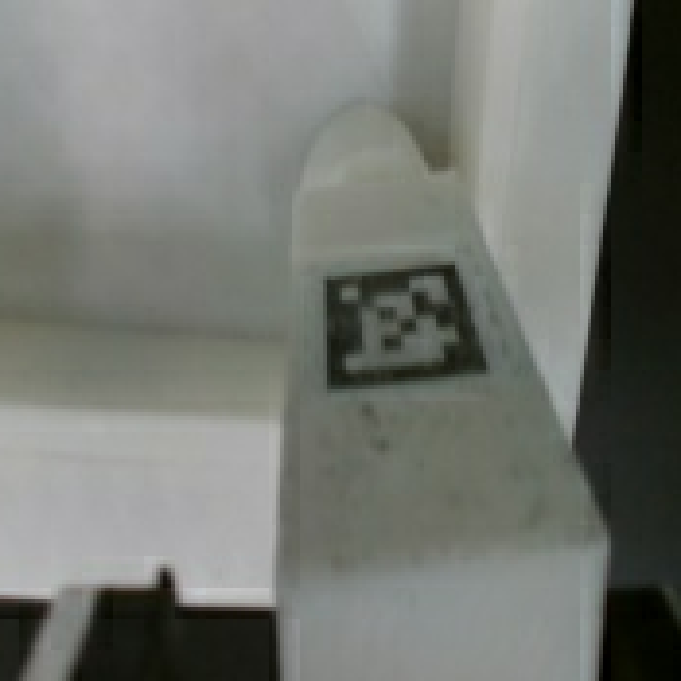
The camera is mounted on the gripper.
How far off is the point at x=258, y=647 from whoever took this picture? 18.0 cm
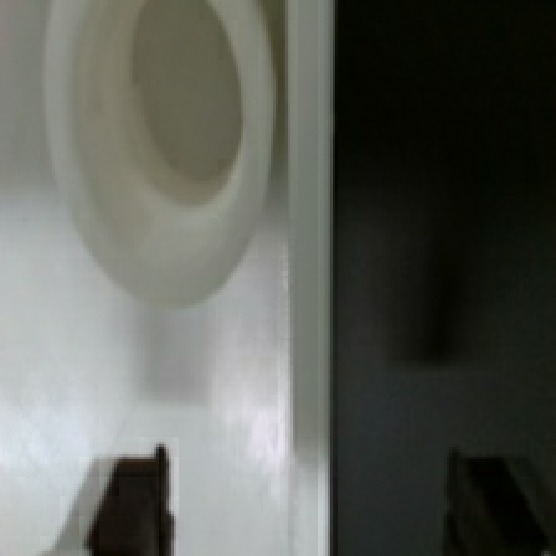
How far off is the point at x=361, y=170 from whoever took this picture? 10.3 cm
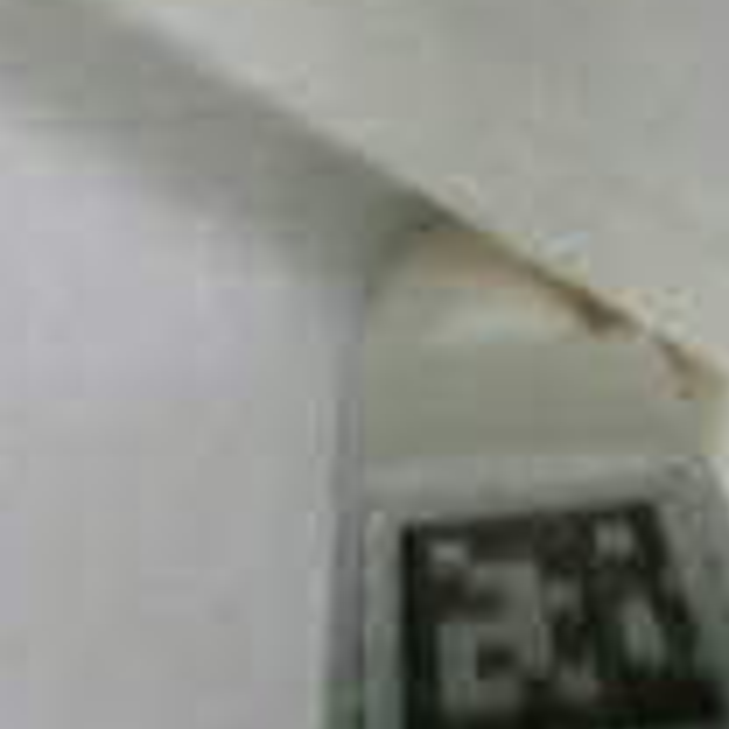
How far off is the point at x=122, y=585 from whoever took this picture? 14.0 cm
